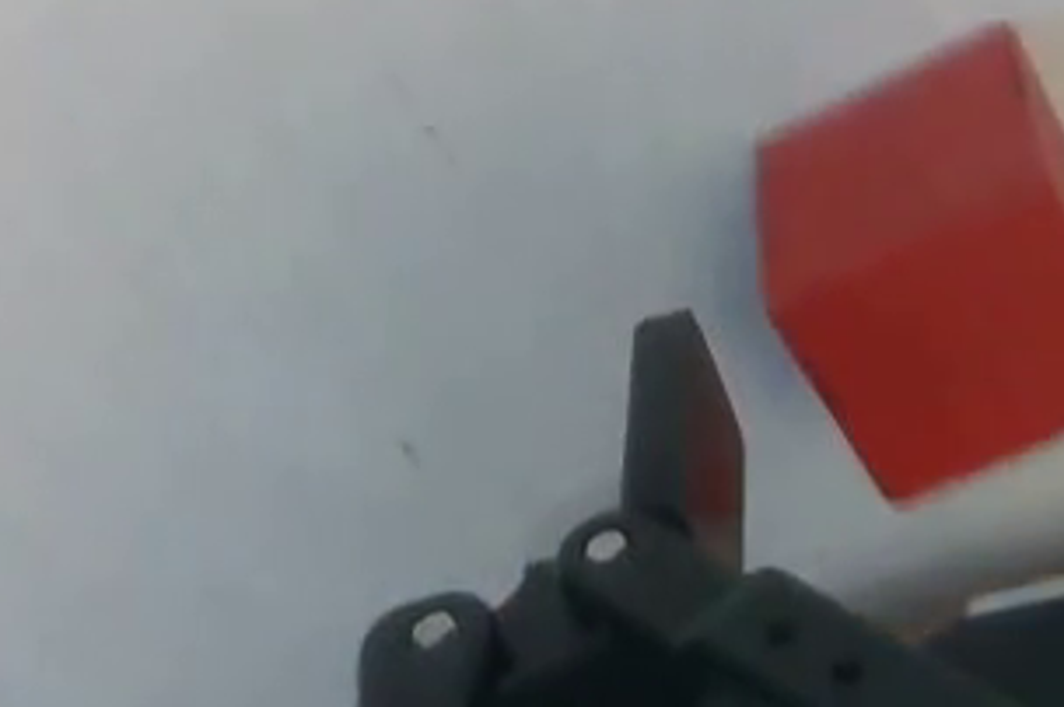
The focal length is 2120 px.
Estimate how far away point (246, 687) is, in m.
0.450
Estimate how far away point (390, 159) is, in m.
0.370
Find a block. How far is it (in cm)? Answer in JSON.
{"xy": [946, 299], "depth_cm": 33.3}
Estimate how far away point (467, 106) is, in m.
0.364
